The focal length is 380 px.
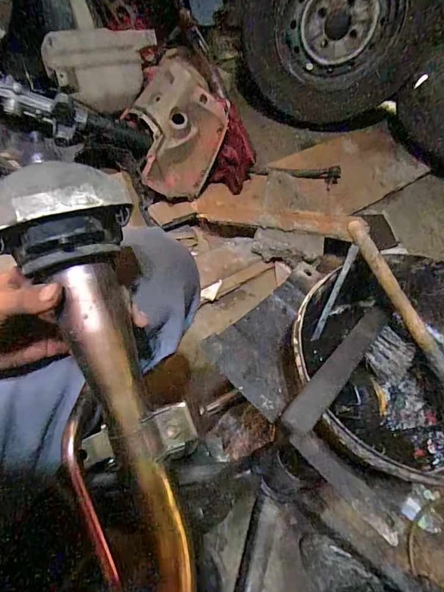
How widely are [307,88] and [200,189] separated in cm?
48.7

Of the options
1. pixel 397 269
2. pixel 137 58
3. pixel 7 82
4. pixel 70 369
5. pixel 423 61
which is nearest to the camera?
pixel 70 369

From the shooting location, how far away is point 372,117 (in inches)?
50.34

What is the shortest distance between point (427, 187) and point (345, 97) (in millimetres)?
385

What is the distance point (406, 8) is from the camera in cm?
104.8

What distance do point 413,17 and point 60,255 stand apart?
1.247 metres

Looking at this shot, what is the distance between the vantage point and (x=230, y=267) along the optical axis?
904 millimetres

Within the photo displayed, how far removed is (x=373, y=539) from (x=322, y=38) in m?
1.286

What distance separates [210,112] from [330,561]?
0.967 m

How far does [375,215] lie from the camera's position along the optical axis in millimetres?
1130

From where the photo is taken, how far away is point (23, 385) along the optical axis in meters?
0.323

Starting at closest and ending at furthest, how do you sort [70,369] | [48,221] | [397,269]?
[48,221] → [70,369] → [397,269]

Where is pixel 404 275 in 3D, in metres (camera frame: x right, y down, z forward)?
(0.171, -0.021, 0.382)

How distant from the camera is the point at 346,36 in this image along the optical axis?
114.4cm

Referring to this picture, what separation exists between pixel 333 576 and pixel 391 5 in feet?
4.342

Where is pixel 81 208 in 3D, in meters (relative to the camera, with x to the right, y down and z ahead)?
(-0.083, -0.052, 0.211)

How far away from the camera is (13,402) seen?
1.068 feet

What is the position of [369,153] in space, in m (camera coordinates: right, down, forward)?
(0.438, -0.439, 1.198)

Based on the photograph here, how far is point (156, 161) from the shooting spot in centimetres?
94.4

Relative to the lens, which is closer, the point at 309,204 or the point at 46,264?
the point at 46,264

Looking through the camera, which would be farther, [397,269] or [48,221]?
[397,269]

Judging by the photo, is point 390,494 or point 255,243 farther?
point 255,243

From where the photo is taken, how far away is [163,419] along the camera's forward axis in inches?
10.30
